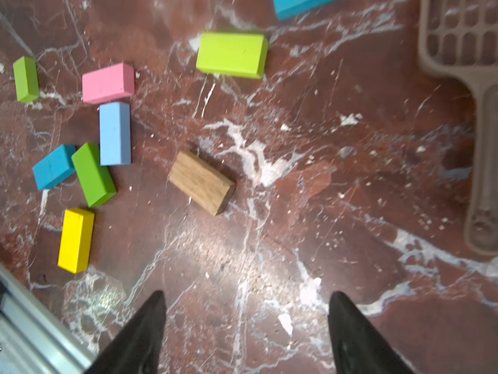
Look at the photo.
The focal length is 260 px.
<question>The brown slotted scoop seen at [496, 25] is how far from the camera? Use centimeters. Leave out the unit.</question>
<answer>16.6</answer>
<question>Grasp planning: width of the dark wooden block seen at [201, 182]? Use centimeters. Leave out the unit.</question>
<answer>3.3</answer>
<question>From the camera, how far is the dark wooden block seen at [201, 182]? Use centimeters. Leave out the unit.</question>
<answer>22.7</answer>
